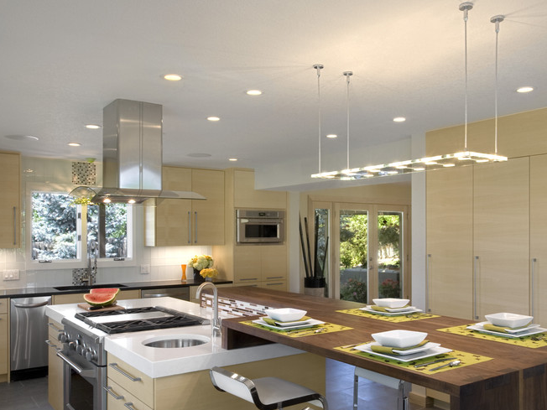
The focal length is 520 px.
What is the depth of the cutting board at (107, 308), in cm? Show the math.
Endpoints: (77, 306), (124, 307)
Actual span ≈ 39.0 cm
Span in the image = √((124 - 77)² + (307 - 306)²) = 47 px
Depth = focal length × actual span / span in the image = 520 × 39.0 / 47 = 431.5 cm
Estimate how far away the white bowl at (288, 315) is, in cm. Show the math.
Endpoints: (266, 315), (306, 315)
Actual span ≈ 20.5 cm
Span in the image = 306 - 266 = 40 px
Depth = focal length × actual span / span in the image = 520 × 20.5 / 40 = 266.5 cm
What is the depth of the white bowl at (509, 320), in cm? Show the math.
Endpoints: (485, 319), (532, 322)
Actual span ≈ 23.4 cm
Span in the image = √((532 - 485)² + (322 - 319)²) = 47 px
Depth = focal length × actual span / span in the image = 520 × 23.4 / 47 = 258.9 cm
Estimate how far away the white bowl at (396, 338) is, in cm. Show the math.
Endpoints: (371, 336), (427, 336)
Actual span ≈ 21.8 cm
Span in the image = 427 - 371 = 56 px
Depth = focal length × actual span / span in the image = 520 × 21.8 / 56 = 202.4 cm
